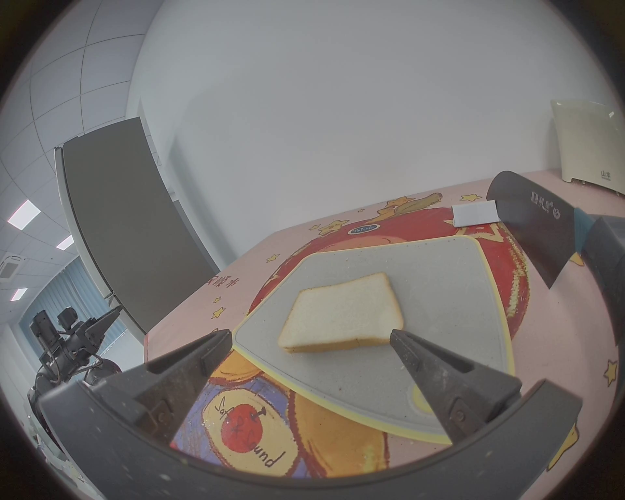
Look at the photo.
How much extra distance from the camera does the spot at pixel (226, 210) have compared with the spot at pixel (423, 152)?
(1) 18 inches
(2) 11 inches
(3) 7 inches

(1) 18 inches

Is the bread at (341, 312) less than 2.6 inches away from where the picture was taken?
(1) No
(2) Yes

(1) No

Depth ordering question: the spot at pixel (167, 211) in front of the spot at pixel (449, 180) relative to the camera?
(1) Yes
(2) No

(2) No

